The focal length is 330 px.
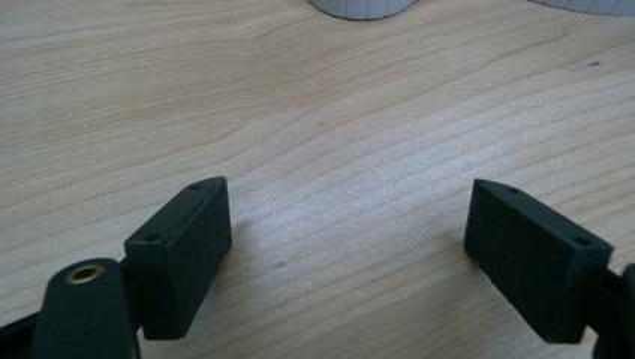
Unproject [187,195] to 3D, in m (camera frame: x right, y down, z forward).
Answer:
(-0.031, 0.004, 0.078)

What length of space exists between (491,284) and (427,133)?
5.9cm

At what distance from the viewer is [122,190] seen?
0.115 metres

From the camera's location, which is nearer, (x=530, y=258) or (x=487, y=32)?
(x=530, y=258)

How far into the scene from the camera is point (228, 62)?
14.4 centimetres

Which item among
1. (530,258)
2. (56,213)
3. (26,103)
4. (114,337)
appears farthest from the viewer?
(26,103)

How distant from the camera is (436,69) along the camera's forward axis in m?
0.144

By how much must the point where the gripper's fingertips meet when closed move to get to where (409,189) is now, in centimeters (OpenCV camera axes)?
(2.3, -0.4, 0.3)

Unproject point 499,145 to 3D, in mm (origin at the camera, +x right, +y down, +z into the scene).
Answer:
(71, -13, 126)

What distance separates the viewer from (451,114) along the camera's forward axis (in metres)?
0.132

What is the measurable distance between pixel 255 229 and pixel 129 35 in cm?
11.7

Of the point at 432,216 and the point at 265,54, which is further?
the point at 265,54

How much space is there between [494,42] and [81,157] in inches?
7.24

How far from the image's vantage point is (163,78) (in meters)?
0.139

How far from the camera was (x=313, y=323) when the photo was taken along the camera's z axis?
9.6 centimetres

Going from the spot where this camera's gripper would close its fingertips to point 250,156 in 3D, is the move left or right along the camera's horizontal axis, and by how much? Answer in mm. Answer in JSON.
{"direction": "left", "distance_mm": 35}

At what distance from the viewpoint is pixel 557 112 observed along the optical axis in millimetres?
133

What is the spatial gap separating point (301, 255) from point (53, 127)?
0.111m

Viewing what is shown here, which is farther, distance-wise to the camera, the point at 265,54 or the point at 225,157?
the point at 265,54

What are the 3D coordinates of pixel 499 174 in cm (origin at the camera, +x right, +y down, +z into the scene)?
(6.7, -0.2, 12.0)

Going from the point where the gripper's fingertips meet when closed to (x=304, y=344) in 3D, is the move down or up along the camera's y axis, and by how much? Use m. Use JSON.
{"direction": "down", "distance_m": 0.040}

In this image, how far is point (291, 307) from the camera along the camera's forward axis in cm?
9.8

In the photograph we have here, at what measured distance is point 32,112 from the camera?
5.12 inches

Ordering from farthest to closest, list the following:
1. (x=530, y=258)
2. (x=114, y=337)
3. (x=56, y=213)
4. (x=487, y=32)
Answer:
(x=487, y=32), (x=56, y=213), (x=530, y=258), (x=114, y=337)

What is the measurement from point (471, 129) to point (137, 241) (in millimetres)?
121

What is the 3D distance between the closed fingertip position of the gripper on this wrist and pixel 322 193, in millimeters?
8
